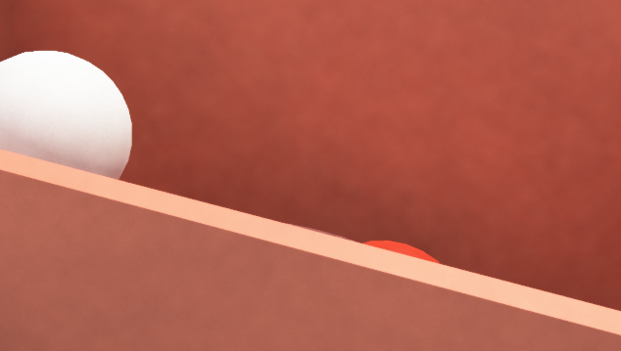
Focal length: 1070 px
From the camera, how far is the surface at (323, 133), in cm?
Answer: 54.3 centimeters.
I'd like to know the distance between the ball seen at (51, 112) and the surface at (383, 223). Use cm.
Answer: 21.0 centimeters.
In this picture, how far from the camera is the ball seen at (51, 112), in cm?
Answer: 40.3 centimeters.
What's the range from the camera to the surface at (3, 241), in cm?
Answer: 29.5 centimeters.
